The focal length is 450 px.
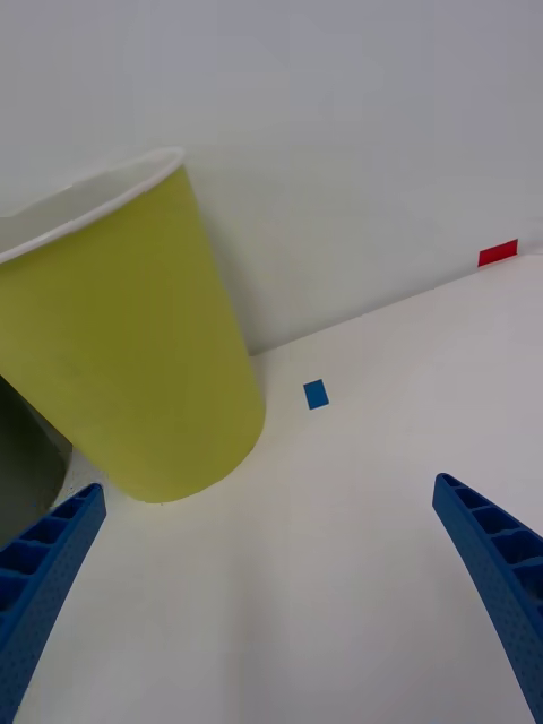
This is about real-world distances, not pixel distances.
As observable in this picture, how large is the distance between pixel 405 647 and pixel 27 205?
435mm

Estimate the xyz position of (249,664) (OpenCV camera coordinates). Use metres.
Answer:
(-0.012, 0.171, 0.249)

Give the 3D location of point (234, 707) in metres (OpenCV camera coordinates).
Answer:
(-0.019, 0.184, 0.235)

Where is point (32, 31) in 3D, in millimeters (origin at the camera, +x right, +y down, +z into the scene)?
(-178, -249, 331)

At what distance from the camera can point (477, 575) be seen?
114 millimetres

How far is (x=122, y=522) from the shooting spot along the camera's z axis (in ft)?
1.208

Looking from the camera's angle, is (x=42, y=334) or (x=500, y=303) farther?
(x=500, y=303)

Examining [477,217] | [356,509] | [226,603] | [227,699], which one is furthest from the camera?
[477,217]

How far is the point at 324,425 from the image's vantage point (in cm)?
38.0

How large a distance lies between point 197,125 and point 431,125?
21.3 cm

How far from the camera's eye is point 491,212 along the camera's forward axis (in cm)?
46.1

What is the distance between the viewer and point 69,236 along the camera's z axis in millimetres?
230

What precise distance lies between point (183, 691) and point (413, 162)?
456mm

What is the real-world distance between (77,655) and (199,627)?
0.284 ft

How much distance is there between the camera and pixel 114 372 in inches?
11.17

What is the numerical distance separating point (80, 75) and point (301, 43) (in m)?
0.178

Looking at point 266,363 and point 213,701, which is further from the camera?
point 266,363

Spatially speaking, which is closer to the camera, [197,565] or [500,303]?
[197,565]

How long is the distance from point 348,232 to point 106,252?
0.906 feet

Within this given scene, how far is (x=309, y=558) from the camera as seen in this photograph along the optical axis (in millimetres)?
288

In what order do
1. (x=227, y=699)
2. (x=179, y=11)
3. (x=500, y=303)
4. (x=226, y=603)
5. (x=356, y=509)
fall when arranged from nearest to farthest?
(x=227, y=699), (x=226, y=603), (x=356, y=509), (x=179, y=11), (x=500, y=303)

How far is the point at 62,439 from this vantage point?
0.496 m

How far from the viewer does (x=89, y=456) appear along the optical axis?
1.143 feet
